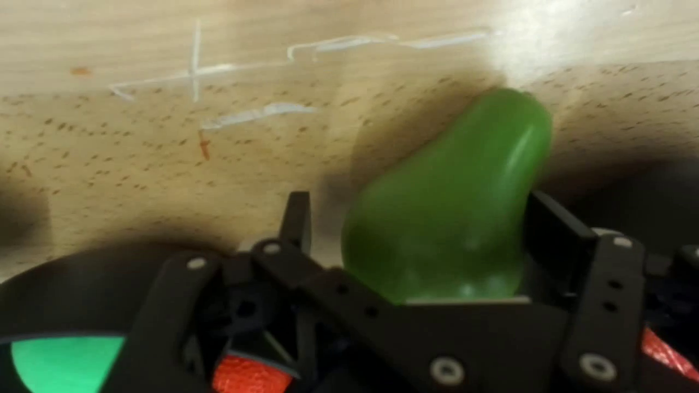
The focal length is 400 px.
### Please compare the spot at pixel column 191, row 143 and the spot at pixel column 629, row 322 and say which is nearer to the camera. Return JSON.
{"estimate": "spot at pixel column 629, row 322"}

### Give the depth of the spot at pixel column 160, row 316 relative to the camera. (in centimetres) Return JSON.
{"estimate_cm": 8.7}

### Need depth of the spot at pixel column 298, row 56 from the camera. (in centimetres) Return JSON.
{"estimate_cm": 13.6}

### the depth at the spot at pixel column 43, row 187, in centimetres? Return JSON.
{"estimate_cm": 15.7}

### From the camera's point of view, which is nearer: the spot at pixel column 320, row 290 or the spot at pixel column 431, row 376? Return JSON.
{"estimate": "spot at pixel column 431, row 376"}

